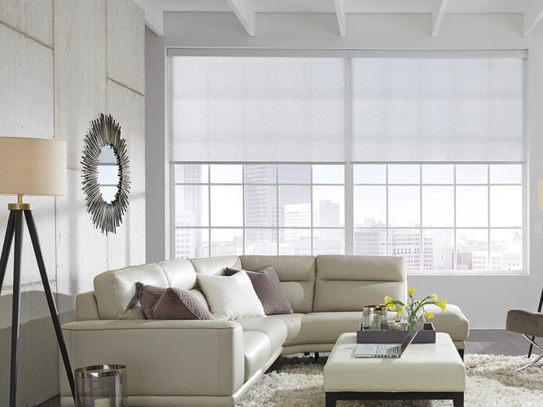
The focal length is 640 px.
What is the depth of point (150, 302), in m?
3.711
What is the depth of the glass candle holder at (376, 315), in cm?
428.1
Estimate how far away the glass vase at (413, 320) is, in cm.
410.5
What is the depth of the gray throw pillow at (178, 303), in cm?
359.2
